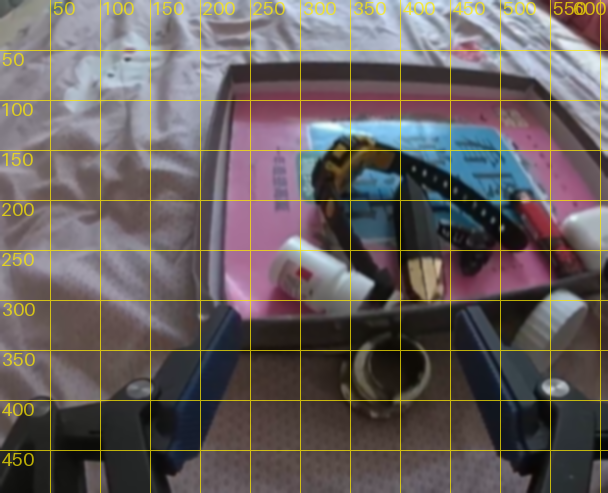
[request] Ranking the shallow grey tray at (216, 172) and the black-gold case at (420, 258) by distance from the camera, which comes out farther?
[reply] the shallow grey tray
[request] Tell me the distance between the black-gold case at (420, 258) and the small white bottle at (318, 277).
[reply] approx. 5.4 cm
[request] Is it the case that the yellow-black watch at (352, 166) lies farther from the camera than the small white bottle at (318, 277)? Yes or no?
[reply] yes
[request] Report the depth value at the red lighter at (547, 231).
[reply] approx. 21.2 cm
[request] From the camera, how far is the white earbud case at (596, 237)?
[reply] approx. 19.5 cm
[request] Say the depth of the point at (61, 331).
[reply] approx. 17.5 cm
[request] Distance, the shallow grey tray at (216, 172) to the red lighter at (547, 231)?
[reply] approx. 21.5 cm
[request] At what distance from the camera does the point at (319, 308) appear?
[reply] approx. 17.4 cm
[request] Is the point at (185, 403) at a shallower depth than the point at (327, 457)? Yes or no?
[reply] yes
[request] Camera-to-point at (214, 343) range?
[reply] approx. 9.9 cm
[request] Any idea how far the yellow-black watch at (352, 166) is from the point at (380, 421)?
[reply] approx. 13.7 cm
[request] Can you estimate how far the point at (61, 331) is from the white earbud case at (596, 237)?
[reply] approx. 32.7 cm
